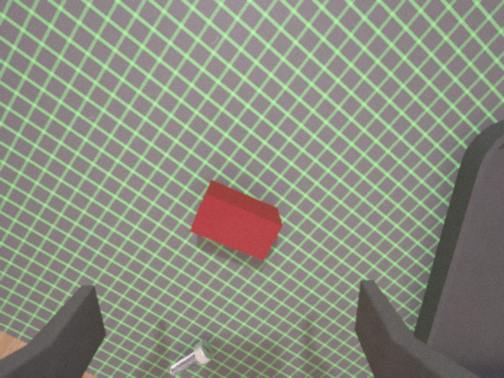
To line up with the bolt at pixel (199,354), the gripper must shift left.
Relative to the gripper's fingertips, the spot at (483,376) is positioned 19.7 cm right, 14.9 cm down and 8.9 cm forward.
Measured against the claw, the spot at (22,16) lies left.
